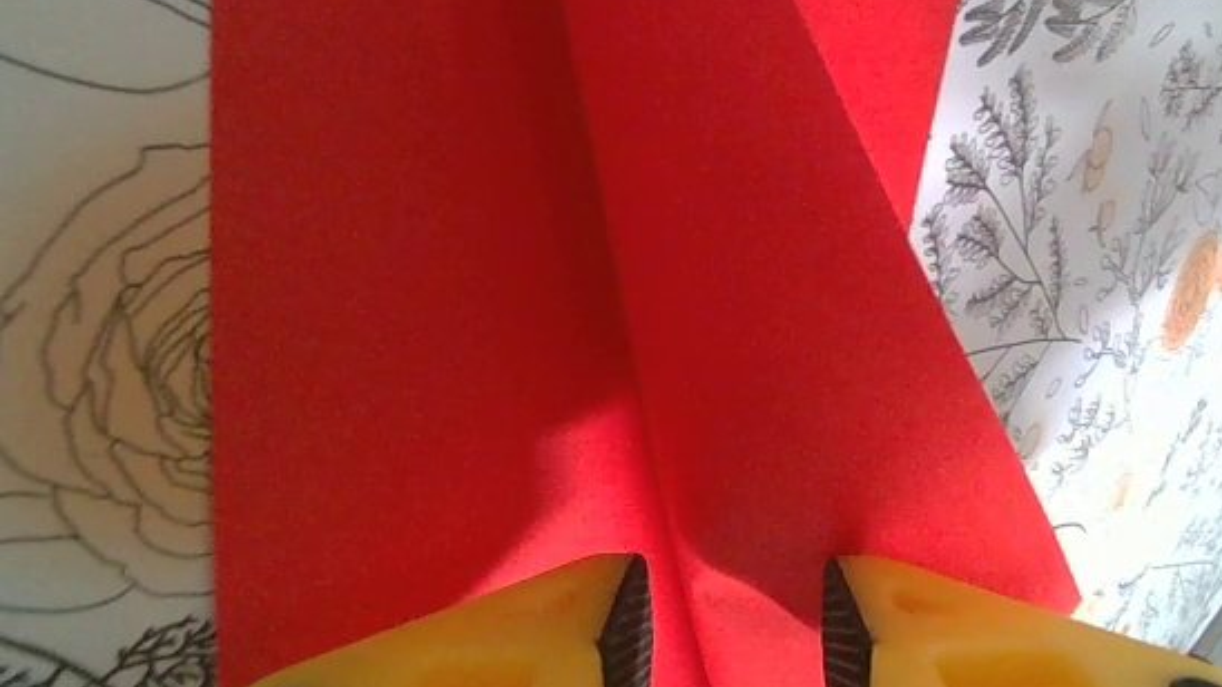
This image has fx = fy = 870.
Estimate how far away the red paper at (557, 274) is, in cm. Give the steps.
Actual size ≈ 6.7 cm
Opposite edges: (215, 274), (922, 274)
Apparent size = 922 - 215 = 707 px
Distance = focal length * actual size / apparent size = 870 * 6.7 / 707 = 8.2 cm
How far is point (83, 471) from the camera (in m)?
0.066
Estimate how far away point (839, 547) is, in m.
0.102
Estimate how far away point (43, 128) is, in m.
0.058
